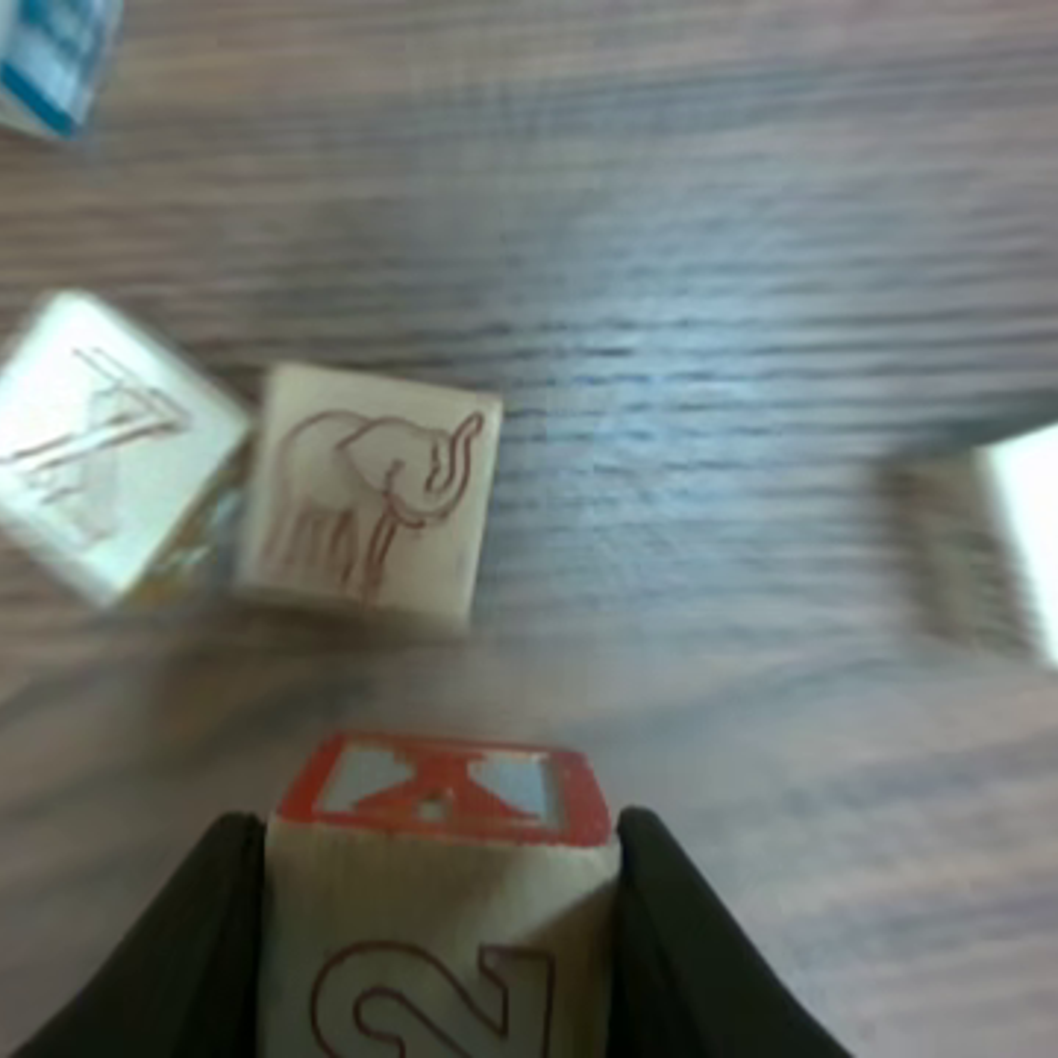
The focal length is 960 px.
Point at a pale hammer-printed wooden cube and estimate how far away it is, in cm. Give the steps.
Pixel: (442, 839)
Edges: (268, 896), (612, 896)
Size in pixels = 612 - 268 = 344 px
Real size ≈ 2.8 cm
Distance from the camera = focal length × real size / size in pixels = 960 × 2.8 / 344 = 7.8 cm
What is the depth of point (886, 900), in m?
0.152
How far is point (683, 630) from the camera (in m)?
0.152
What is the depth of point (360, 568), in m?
0.125
